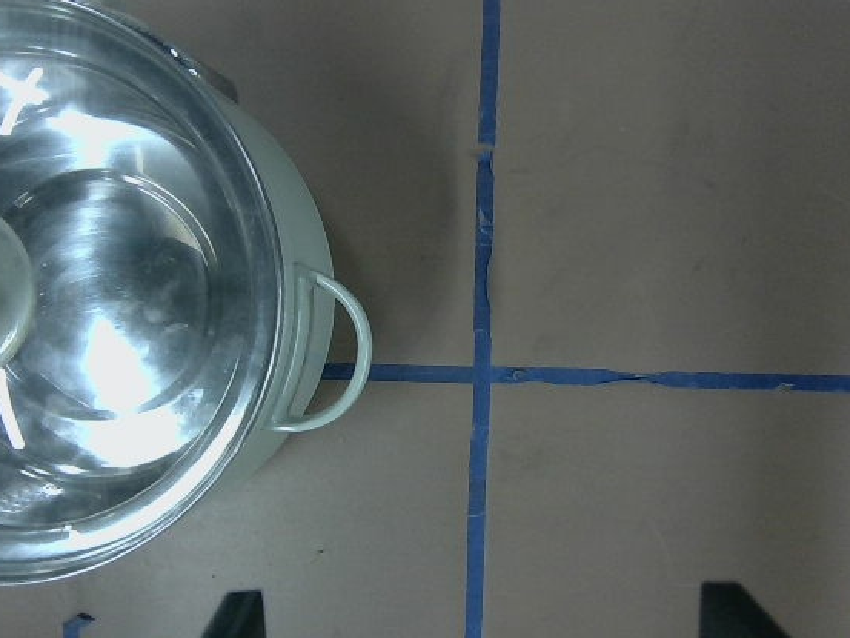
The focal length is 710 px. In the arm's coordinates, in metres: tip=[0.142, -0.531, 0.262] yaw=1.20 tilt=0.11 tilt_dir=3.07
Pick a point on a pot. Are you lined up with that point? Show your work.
Pot: at (295, 378)
Spot straight below the gripper: (461, 446)
Error right in the image ≈ -0.076 m
Error up in the image ≈ 0.046 m
Image right, in the arm's axes = (cos(yaw), sin(yaw)) = (cos(1.20), sin(1.20)) = (0.362, 0.932)
Image up, in the arm's axes = (-sin(yaw), cos(yaw)) = (-0.932, 0.362)
Move = error right * image right + error up * image up = -0.076 * (0.362, 0.932) + 0.046 * (-0.932, 0.362) = (-0.070, -0.054) m
Goal = tip + move = (0.142, -0.531) + (-0.070, -0.054) = (0.072, -0.585) m
Distance to move = sqrt((-0.070)^2 + (-0.054)^2) = 0.088 m
Lined up (within 0.02 m)? 0.088 >= 0.02, so no
